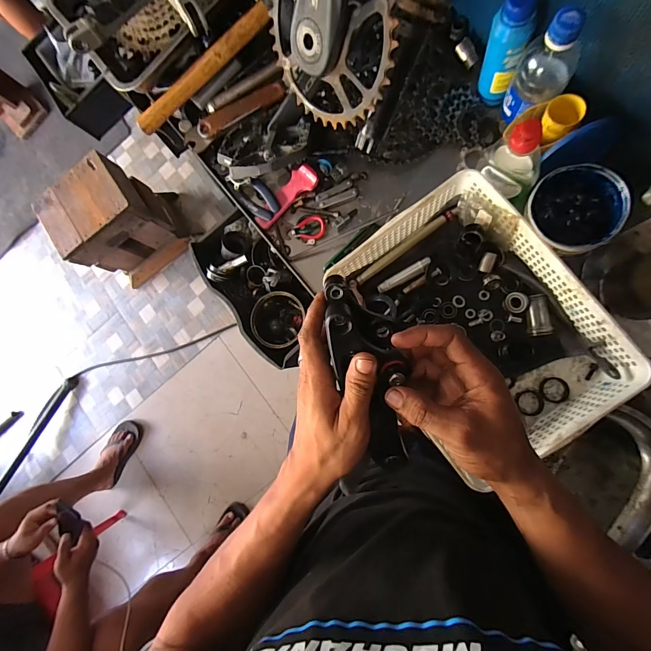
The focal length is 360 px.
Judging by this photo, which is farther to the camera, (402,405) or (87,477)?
(87,477)

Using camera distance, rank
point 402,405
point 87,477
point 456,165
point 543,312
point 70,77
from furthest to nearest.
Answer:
point 87,477 > point 70,77 > point 456,165 > point 543,312 > point 402,405

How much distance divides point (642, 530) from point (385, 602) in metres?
0.395

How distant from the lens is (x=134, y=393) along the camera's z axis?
1.537m

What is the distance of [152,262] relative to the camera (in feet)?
4.957

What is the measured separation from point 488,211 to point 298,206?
0.281 meters

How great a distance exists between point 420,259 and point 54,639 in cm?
117.6

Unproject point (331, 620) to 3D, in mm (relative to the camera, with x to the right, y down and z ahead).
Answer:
(4, 198, 237)

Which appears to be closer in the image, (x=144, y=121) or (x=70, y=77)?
(x=144, y=121)

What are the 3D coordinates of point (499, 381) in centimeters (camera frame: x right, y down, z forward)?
(13.7, 4.3, 27.8)

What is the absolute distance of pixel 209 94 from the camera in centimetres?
57.8

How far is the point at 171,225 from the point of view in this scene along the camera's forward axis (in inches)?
56.39

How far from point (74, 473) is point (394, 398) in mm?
1774

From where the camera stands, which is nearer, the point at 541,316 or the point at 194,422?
the point at 541,316

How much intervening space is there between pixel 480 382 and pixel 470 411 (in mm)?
24

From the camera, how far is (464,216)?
0.498 m

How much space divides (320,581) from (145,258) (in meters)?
1.481

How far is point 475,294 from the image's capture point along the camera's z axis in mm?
506

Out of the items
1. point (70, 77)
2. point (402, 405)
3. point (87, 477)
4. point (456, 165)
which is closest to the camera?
point (402, 405)

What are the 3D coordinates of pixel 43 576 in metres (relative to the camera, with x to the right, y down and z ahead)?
(-0.879, 0.781, 1.112)

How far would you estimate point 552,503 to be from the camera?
27.6 cm

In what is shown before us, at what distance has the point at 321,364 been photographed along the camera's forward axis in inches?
12.06

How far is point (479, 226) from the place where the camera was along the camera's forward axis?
469mm
